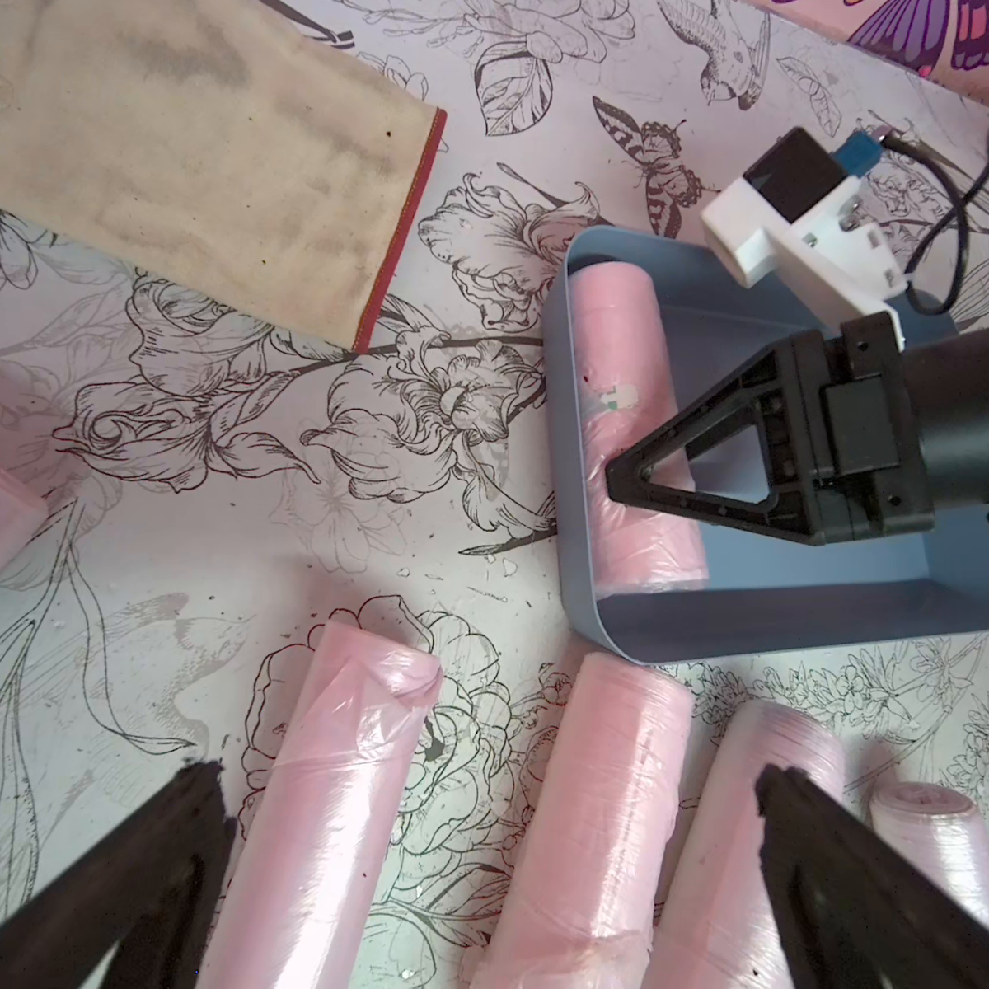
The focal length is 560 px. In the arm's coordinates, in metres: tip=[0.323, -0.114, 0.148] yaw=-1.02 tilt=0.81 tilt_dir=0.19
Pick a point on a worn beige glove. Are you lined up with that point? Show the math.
Worn beige glove: at (162, 128)
Going straight down, the gripper lands at: (399, 730)
Offset right in the picture ≈ -0.099 m
Offset up in the picture ≈ 0.210 m
Picture right, in the arm's axes = (cos(yaw), sin(yaw)) = (cos(-1.02), sin(-1.02)) = (0.523, -0.852)
Picture up, in the arm's axes = (-sin(yaw), cos(yaw)) = (0.852, 0.523)
Move = offset right × picture right + offset up × picture up = -0.099 × (0.523, -0.852) + 0.210 × (0.852, 0.523) = (0.127, 0.194) m
New position = tip + move = (0.323, -0.114) + (0.127, 0.194) = (0.450, 0.080) m
Length of the move = √(0.127² + 0.194²) = 0.232 m
Lined up (within 0.02 m)? 0.232 ≥ 0.02, so no
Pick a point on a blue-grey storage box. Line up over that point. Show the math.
Blue-grey storage box: at (789, 595)
Going straight down, the gripper lands at: (399, 730)
Offset right in the picture ≈ 0.215 m
Offset up in the picture ≈ 0.049 m
Picture right, in the arm's axes = (cos(yaw), sin(yaw)) = (cos(-1.02), sin(-1.02)) = (0.523, -0.852)
Picture up, in the arm's axes = (-sin(yaw), cos(yaw)) = (0.852, 0.523)
Move = offset right × picture right + offset up × picture up = 0.215 × (0.523, -0.852) + 0.049 × (0.852, 0.523) = (0.154, -0.158) m
New position = tip + move = (0.323, -0.114) + (0.154, -0.158) = (0.477, -0.272) m
Length of the move = √(0.154² + (-0.158)²) = 0.221 m
Already lined up (within 0.02 m)? 0.221 ≥ 0.02, so no
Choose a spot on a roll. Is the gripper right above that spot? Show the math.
Roll: at (574, 929)
Going straight down, the gripper lands at: (399, 730)
Offset right in the picture ≈ 0.063 m
Offset up in the picture ≈ -0.061 m
Picture right, in the arm's axes = (cos(yaw), sin(yaw)) = (cos(-1.02), sin(-1.02)) = (0.523, -0.852)
Picture up, in the arm's axes = (-sin(yaw), cos(yaw)) = (0.852, 0.523)
Move = offset right × picture right + offset up × picture up = 0.063 × (0.523, -0.852) + (-0.061) × (0.852, 0.523) = (-0.019, -0.086) m
New position = tip + move = (0.323, -0.114) + (-0.019, -0.086) = (0.304, -0.200) m
Length of the move = √((-0.019)² + (-0.086)²) = 0.088 m
Lined up (within 0.02 m)? 0.088 ≥ 0.02, so no
